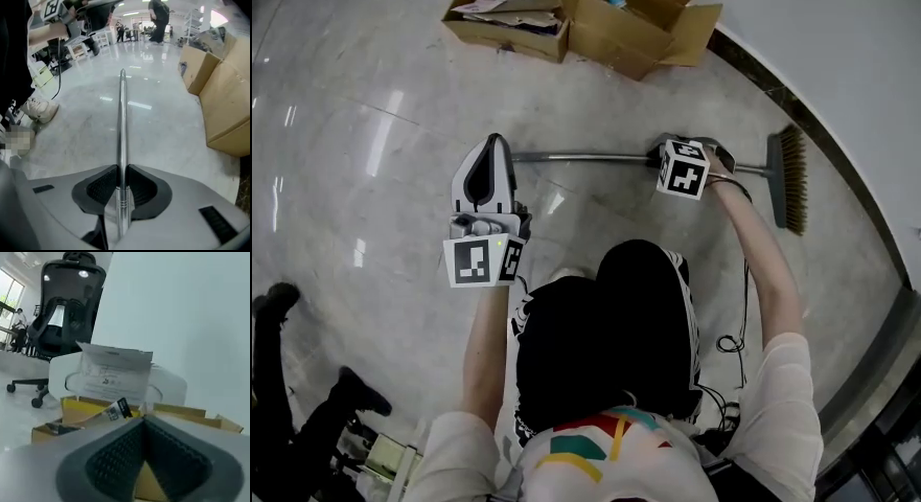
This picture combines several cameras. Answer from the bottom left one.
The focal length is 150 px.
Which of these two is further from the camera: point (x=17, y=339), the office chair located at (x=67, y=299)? Point (x=17, y=339) sits farther back.
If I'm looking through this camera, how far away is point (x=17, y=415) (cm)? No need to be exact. It's about 79 cm away.
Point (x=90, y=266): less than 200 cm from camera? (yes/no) Yes
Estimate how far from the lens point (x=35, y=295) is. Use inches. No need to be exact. The depth is 181 in.
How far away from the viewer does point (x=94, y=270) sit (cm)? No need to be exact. Its depth is about 105 cm.
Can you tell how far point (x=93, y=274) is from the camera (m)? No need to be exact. Depth: 1.05 m.
